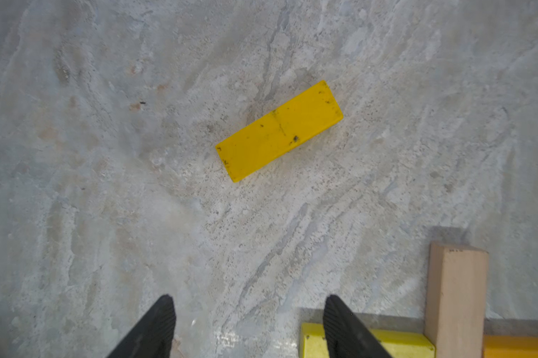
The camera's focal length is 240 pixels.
What is the two-direction offset between the gripper axis and the lone yellow block seen at column 279, row 130 (meters)? Use signs: + is right and down.

[0.020, -0.035]

How far must the jaws travel forward to reach the level of the lone yellow block seen at column 279, row 130 (meters)?

0.099

